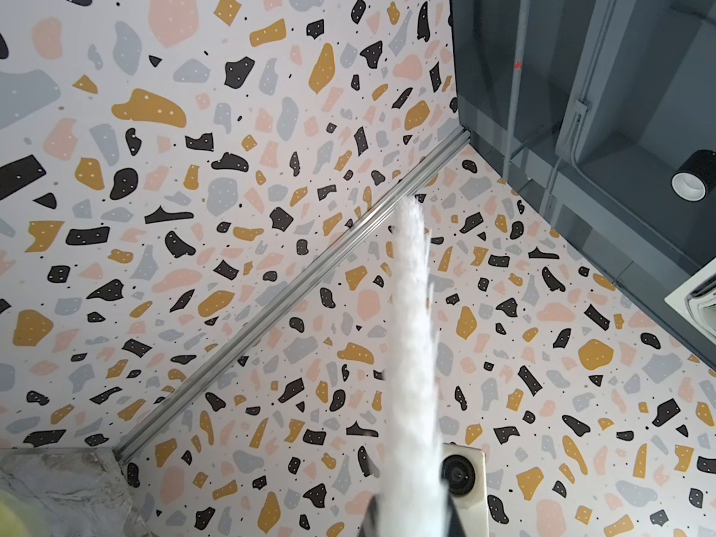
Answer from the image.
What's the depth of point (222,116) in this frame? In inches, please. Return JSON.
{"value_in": 21.7}
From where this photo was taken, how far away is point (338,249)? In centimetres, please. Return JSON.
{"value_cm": 89.0}
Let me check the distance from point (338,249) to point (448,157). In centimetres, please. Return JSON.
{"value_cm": 31.7}
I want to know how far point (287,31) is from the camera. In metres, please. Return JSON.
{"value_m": 0.531}
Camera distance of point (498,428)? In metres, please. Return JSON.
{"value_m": 0.707}
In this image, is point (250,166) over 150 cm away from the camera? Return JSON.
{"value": false}
